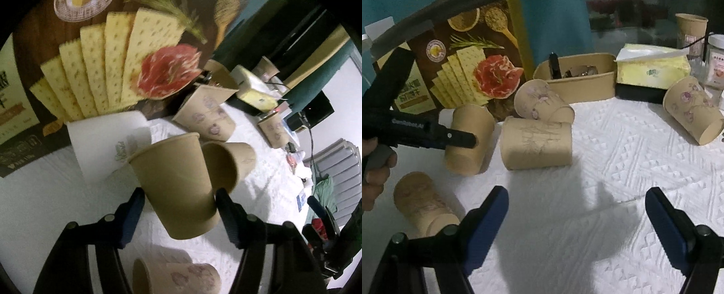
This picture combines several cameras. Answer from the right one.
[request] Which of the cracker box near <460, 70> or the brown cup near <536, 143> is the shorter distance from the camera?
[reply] The brown cup.
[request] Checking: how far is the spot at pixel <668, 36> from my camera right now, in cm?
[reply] Approx. 71.1 centimetres.
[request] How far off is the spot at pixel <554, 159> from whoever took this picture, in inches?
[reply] Approx. 9.6 inches.
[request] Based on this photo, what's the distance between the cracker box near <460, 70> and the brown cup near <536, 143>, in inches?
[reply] Approx. 7.9 inches.
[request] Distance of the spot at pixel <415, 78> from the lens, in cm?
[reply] Approx. 31.9 centimetres.
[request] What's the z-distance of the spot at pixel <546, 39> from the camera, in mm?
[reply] Approx. 372 millimetres.
